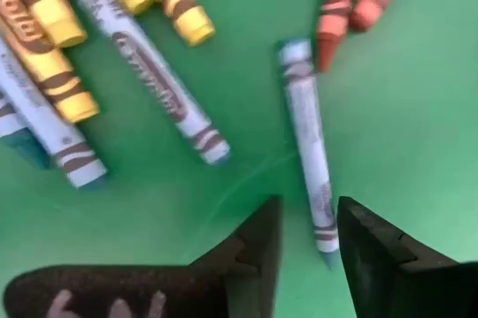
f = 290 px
If I'm facing the camera, should I look to my right or left of the orange-yellow crayon at x=331, y=21 to find the teal crayon at x=11, y=129?
right
Pushing the teal crayon at x=11, y=129 leftward: does that bring it nearer the image centre?
no
Would the orange-yellow crayon at x=331, y=21 be right of centre in a horizontally flipped copy of this image?
no
